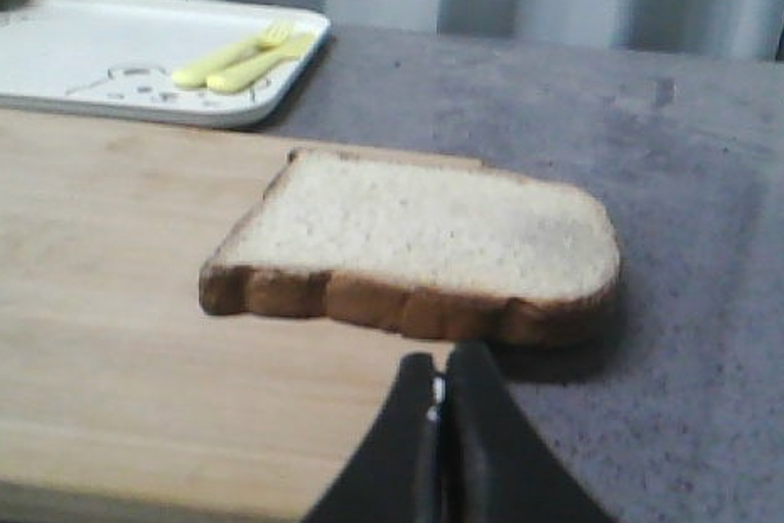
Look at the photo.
distance left right from fingers to the thick pale bread? A rough figure will do.
11 mm left
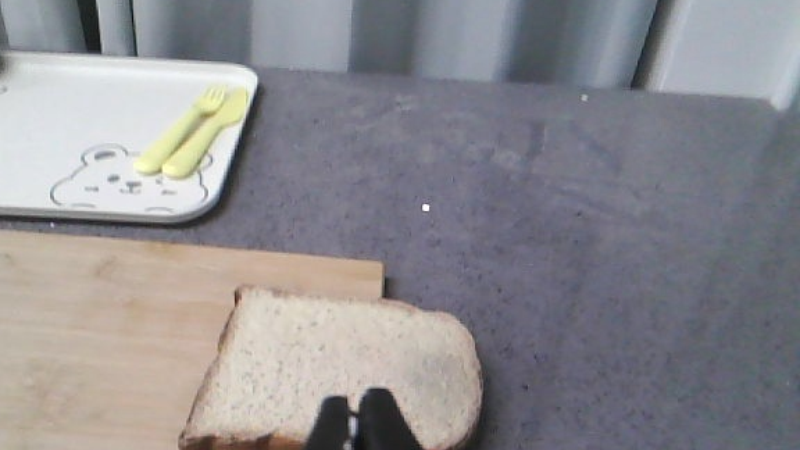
distance left right from fingers to the thick pale bread? A rough figure will do.
34 mm left
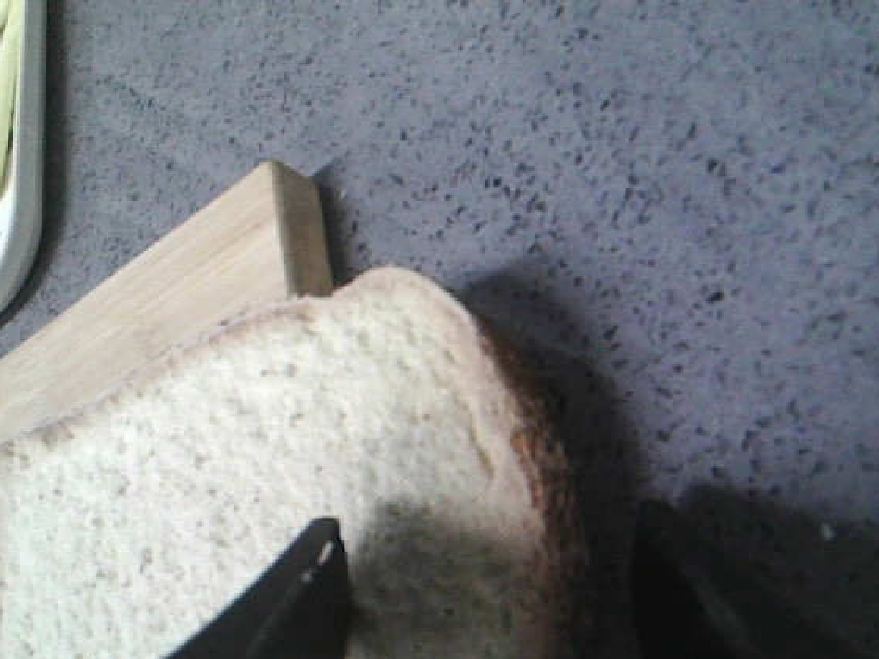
distance left right from fingers to the thick pale bread? A rough figure will do.
24 mm left
